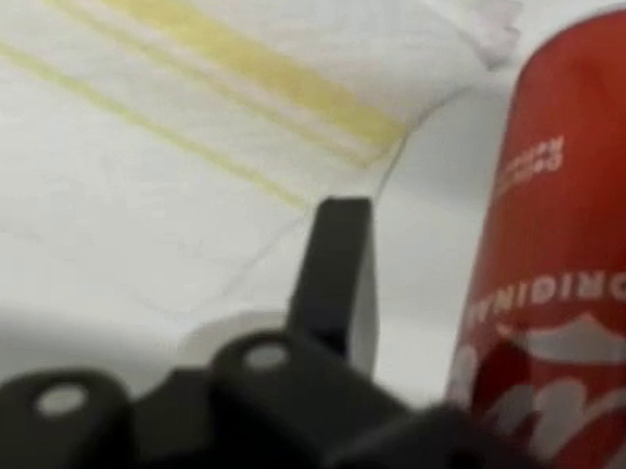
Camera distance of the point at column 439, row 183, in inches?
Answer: Maybe 9.0 inches.
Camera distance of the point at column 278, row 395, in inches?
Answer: Maybe 4.3 inches.
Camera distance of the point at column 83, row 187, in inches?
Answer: Maybe 10.5 inches.
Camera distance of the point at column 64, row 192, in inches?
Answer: Maybe 10.6 inches.
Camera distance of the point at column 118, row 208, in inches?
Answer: Maybe 10.7 inches.
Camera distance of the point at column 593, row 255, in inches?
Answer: Maybe 5.9 inches.
